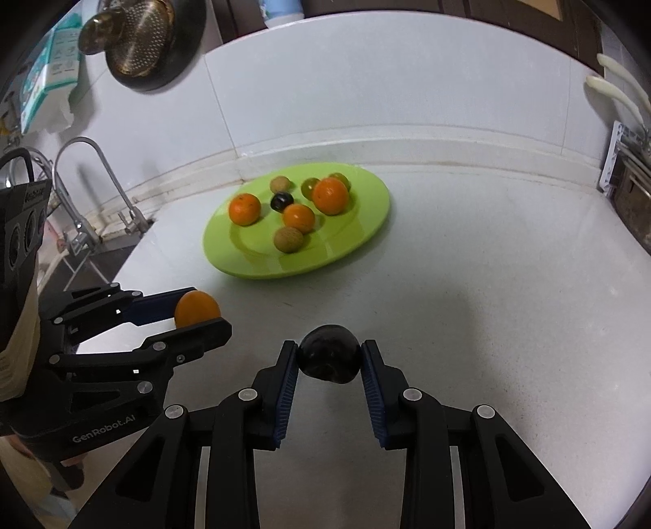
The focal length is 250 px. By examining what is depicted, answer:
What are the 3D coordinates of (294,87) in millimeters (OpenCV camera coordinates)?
(-49, -273, 278)

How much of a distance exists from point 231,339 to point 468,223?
0.847 ft

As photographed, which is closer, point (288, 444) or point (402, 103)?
point (288, 444)

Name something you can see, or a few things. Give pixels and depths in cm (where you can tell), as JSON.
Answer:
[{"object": "dark plum", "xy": [329, 360], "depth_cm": 10.2}, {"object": "strainer", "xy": [134, 37]}, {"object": "tap", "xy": [68, 201]}, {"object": "green plate", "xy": [366, 228], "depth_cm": 22.5}]

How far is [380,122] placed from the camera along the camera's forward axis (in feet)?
1.013

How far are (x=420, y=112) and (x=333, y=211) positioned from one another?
0.700 feet

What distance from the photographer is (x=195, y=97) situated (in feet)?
0.924

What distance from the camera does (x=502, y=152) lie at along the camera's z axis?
11.25 inches

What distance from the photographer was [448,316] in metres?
0.172

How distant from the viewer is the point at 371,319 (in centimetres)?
18.3

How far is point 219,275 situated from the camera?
0.244 meters

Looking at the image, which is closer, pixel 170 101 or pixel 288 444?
pixel 288 444

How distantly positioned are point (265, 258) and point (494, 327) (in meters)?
0.207

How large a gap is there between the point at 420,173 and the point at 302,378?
30.5cm

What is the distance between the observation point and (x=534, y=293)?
0.542 feet

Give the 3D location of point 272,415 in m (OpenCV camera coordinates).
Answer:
(-0.018, 0.043, 0.070)

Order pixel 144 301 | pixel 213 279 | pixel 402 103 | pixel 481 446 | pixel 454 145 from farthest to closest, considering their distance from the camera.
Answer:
1. pixel 454 145
2. pixel 402 103
3. pixel 213 279
4. pixel 144 301
5. pixel 481 446

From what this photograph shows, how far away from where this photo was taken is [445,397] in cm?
13.4
